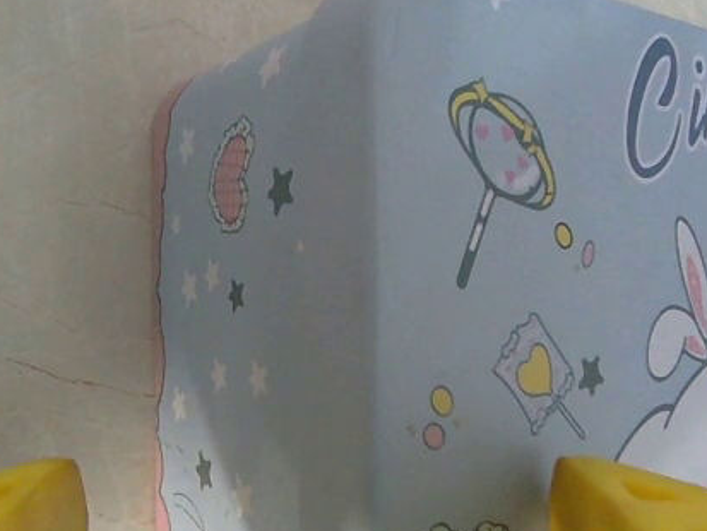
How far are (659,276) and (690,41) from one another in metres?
0.04

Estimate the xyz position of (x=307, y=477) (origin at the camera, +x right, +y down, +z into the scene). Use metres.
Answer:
(-0.006, 0.027, 0.087)

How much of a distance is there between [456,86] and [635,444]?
64mm

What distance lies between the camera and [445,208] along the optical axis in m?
0.08

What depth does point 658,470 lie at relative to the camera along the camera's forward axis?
4.42 inches

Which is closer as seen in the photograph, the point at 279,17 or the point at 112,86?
the point at 112,86

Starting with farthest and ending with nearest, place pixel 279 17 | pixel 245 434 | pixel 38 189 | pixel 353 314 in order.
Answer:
pixel 279 17 → pixel 38 189 → pixel 245 434 → pixel 353 314

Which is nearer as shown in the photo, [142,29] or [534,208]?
[534,208]

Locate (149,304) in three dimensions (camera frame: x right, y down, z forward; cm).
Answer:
(-4.2, 0.8, 13.6)

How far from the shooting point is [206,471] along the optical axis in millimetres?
115

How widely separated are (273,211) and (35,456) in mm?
71

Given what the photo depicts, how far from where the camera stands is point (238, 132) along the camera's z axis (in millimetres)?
103

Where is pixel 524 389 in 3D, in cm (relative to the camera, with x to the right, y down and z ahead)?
(2.3, 1.6, 9.1)

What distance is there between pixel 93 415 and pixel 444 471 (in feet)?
0.26

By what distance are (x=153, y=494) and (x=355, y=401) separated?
7.8 cm

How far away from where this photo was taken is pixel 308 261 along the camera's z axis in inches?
3.41

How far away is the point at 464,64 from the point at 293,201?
0.092 ft

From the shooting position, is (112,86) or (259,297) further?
(112,86)

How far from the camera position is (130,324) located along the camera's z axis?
5.25 inches

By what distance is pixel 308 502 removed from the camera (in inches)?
3.41

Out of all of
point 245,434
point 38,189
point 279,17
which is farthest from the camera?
point 279,17

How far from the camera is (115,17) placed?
130 mm

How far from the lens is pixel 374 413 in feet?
0.25
